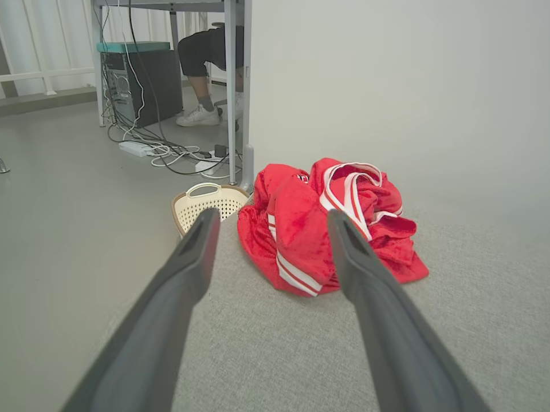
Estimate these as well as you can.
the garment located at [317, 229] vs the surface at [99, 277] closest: The garment located at [317, 229].
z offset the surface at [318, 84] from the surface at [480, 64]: 8.6 inches.
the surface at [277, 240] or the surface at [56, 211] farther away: The surface at [56, 211].
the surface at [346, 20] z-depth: 27.3 inches.
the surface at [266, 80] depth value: 35.0 inches.
